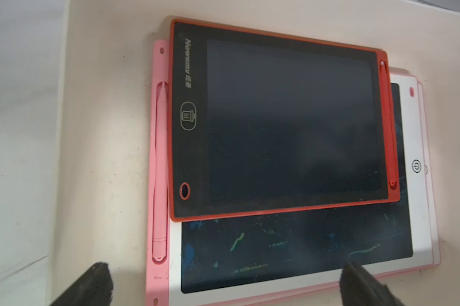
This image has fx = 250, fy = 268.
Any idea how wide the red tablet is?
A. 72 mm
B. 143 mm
B.
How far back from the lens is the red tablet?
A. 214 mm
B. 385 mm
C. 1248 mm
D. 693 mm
A.
